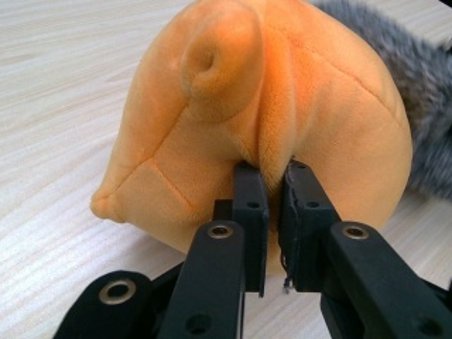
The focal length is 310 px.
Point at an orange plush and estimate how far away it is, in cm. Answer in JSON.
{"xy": [262, 88], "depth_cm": 9.2}
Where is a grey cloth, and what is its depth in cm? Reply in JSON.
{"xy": [432, 75], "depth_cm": 15.1}
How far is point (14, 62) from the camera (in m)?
0.24
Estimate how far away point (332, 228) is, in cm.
7.3
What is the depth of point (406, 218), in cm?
20.6
